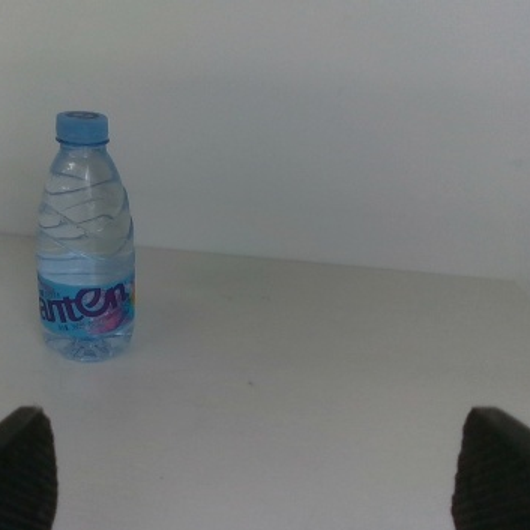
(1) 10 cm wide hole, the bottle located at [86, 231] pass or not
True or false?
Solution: True
